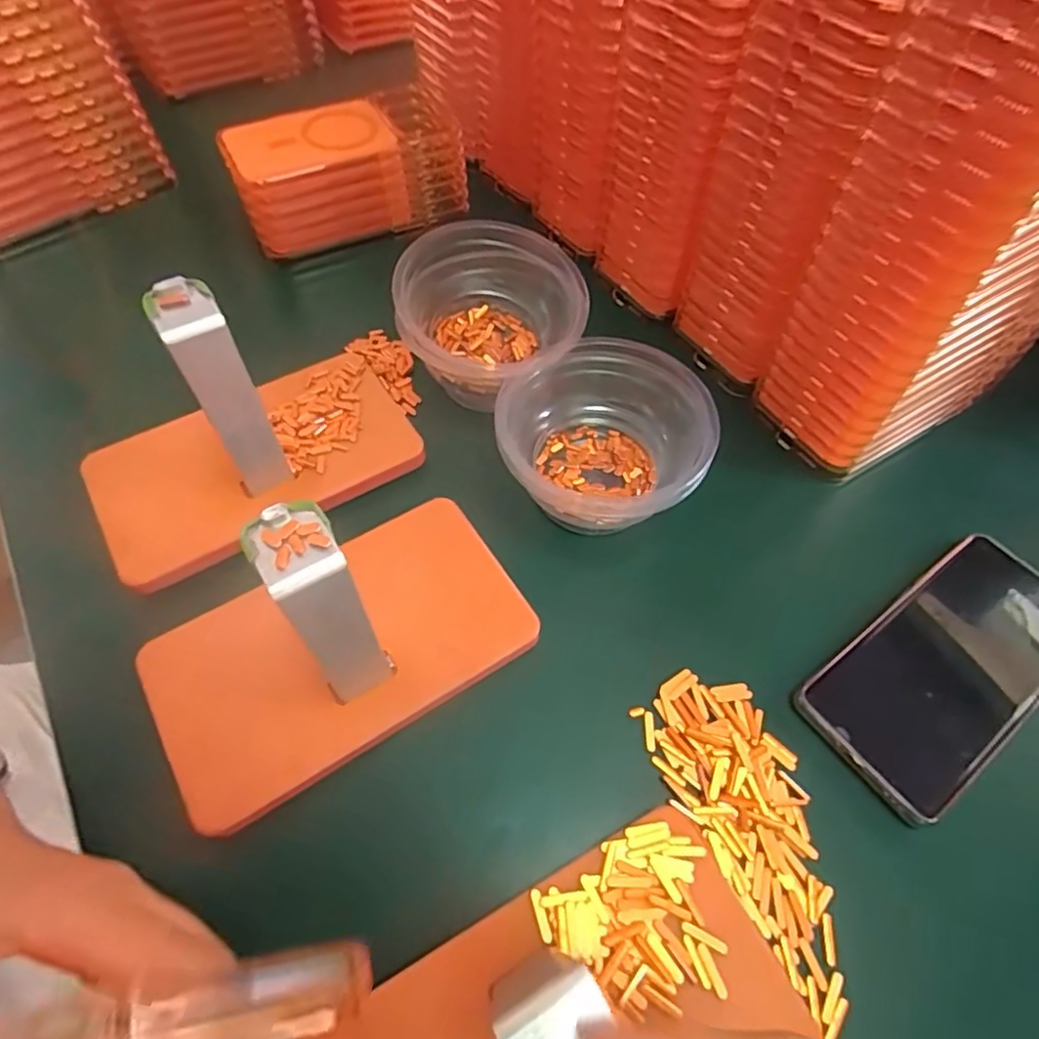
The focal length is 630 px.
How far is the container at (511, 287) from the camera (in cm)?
38.3
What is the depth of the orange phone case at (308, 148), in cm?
44.5
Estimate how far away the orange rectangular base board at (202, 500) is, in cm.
36.5
